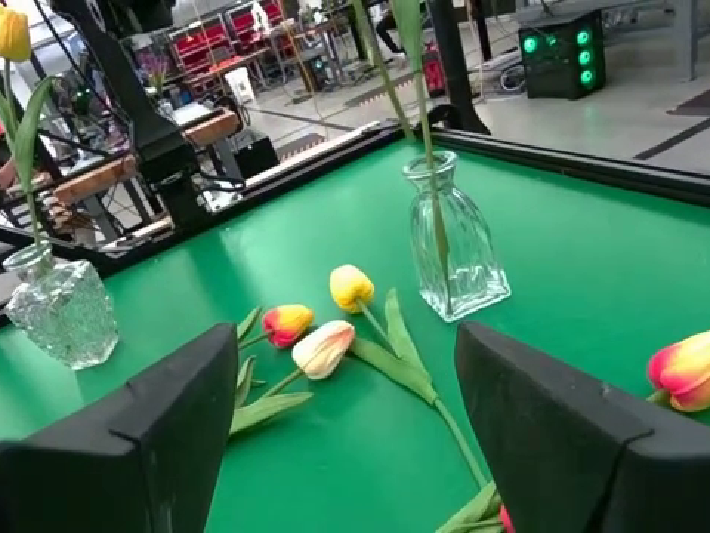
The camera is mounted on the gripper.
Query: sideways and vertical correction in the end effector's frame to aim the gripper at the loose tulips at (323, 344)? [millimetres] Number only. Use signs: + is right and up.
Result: (4, -117)
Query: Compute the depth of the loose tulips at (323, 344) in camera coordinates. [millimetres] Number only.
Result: 337
